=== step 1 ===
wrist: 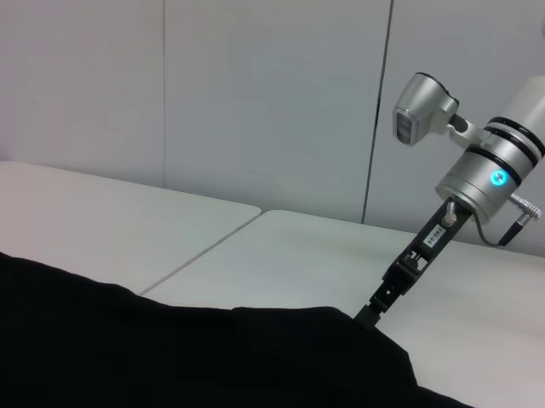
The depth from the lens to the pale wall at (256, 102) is 870 millimeters.
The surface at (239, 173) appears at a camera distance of 916 millimeters.
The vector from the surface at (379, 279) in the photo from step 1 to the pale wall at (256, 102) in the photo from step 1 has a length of 383 millimeters.
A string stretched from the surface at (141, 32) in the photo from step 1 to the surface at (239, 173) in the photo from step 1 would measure 293 millimeters.
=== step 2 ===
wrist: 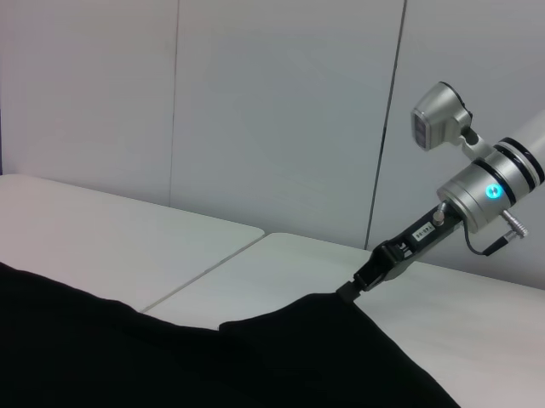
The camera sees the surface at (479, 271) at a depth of 821 millimeters.
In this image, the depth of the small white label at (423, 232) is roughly 537 millimeters.
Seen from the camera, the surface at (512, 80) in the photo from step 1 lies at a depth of 744 millimeters.
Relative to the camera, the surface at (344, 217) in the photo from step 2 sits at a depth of 872 millimeters.
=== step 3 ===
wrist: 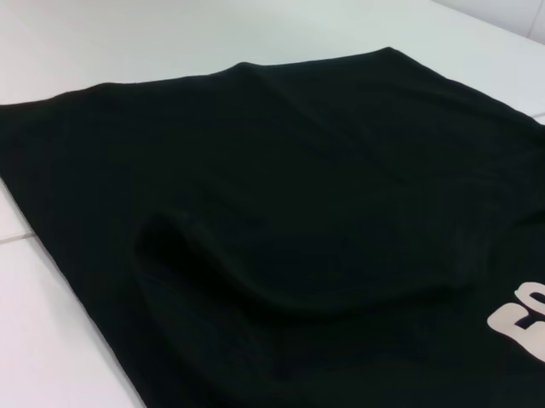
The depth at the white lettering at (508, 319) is 303 millimeters.
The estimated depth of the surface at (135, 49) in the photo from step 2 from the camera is 925 millimeters.
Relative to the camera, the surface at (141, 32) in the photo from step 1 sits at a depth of 897 millimeters.
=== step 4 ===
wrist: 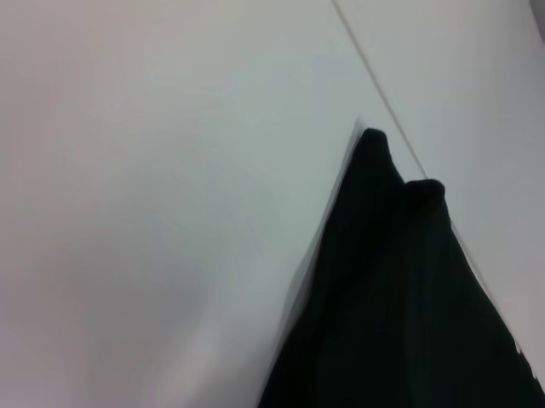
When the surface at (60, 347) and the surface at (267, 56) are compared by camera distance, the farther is the surface at (267, 56).
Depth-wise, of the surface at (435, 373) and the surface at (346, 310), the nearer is the surface at (346, 310).
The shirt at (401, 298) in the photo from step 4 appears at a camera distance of 243 millimeters.
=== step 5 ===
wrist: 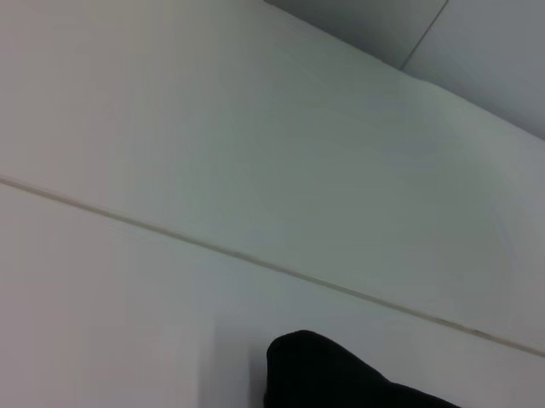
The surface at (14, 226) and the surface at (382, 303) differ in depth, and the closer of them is the surface at (14, 226).
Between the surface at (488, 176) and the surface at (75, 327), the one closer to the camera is the surface at (75, 327).
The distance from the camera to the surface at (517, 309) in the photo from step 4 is 461 millimeters.
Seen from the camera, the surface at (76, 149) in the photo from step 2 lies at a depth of 1014 millimeters.
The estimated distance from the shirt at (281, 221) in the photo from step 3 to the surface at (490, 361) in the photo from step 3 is 148 millimeters.
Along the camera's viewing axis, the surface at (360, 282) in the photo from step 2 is 575 millimeters out.
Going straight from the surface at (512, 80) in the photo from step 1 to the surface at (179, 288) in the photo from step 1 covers 547 millimeters.
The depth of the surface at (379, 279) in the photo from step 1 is 643 millimeters.
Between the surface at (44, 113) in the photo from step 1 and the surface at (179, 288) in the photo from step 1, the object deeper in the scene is the surface at (44, 113) in the photo from step 1.
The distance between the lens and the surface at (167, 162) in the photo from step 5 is 318 millimeters.
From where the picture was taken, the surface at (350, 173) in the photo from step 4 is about 271 millimeters away.
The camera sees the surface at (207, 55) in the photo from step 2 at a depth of 886 millimeters.
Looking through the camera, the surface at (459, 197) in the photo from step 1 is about 457 millimeters away.
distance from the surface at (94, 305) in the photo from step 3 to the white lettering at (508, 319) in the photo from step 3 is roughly 230 millimeters
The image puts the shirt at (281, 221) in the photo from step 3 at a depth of 348 millimeters.
